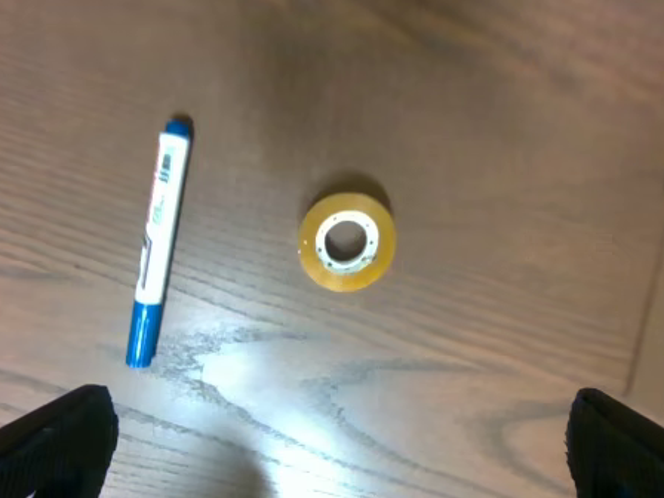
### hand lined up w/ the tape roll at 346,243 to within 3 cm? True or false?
false

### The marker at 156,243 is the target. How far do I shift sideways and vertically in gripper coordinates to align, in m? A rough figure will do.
left: 0.10 m and down: 0.04 m

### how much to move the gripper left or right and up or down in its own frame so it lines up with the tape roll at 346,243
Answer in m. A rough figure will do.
right: 0.01 m and down: 0.05 m

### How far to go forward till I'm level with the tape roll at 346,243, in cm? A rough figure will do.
19 cm

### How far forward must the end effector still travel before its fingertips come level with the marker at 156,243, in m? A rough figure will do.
0.16 m

